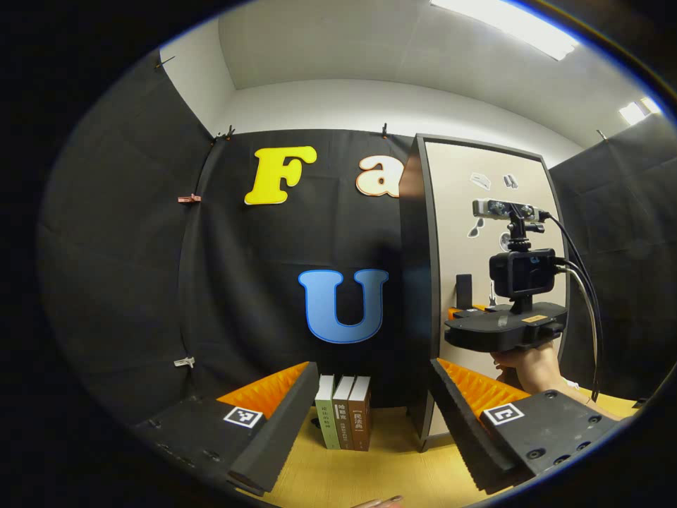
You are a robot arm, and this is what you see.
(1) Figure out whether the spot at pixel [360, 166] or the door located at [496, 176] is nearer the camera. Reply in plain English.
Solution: The door located at [496, 176] is in front.
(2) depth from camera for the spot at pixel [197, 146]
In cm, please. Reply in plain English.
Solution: About 75.1 cm from the camera.
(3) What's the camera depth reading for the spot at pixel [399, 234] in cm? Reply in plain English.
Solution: Depth: 84.2 cm.
